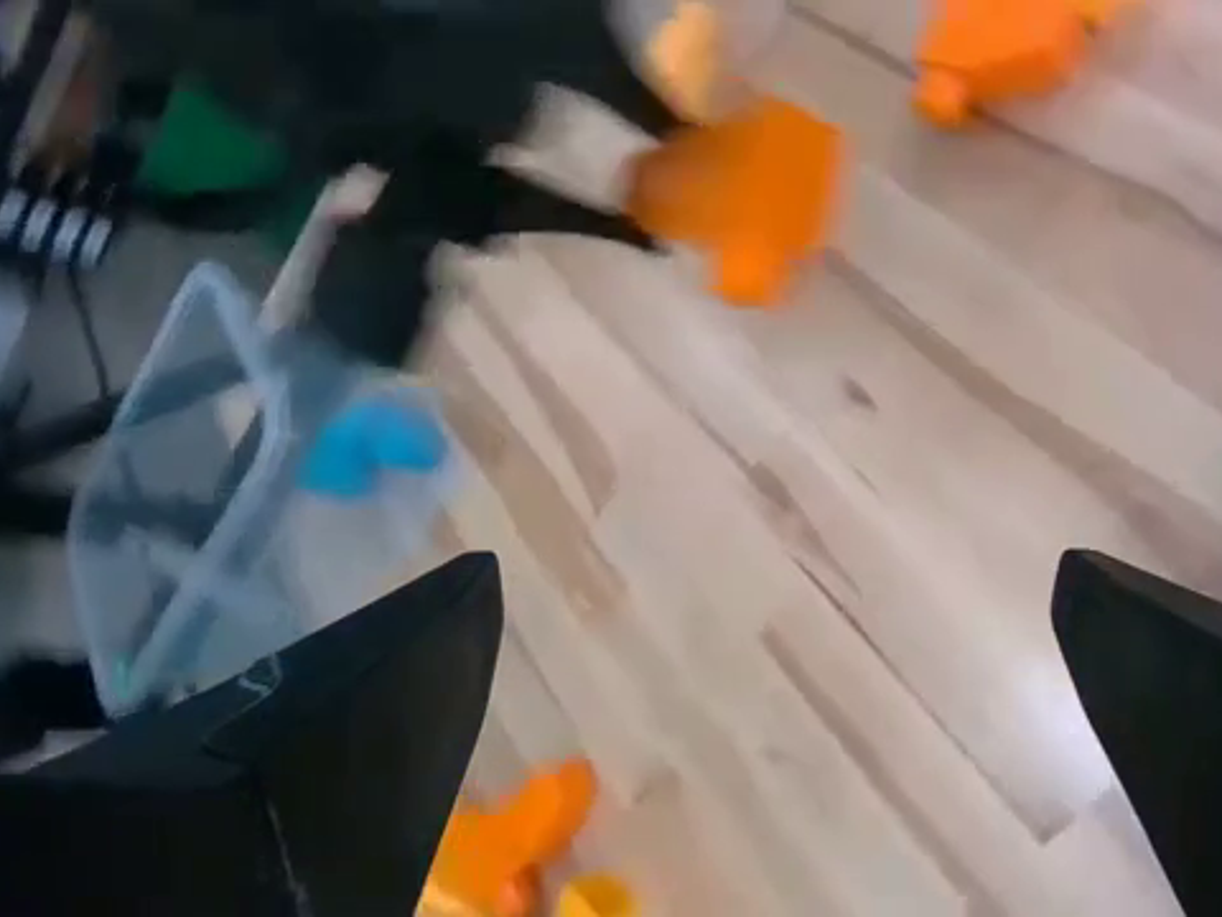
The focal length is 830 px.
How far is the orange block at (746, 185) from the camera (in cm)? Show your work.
True size ≈ 5.6 cm
Endpoints: (686, 131), (817, 249)
Size in pixels = √((817 - 686)² + (249 - 131)²) = 176 px
Distance = focal length · true size / size in pixels = 830 · 5.6 / 176 = 26.4 cm
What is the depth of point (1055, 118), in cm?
37.7
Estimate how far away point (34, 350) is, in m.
3.765
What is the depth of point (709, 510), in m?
0.458
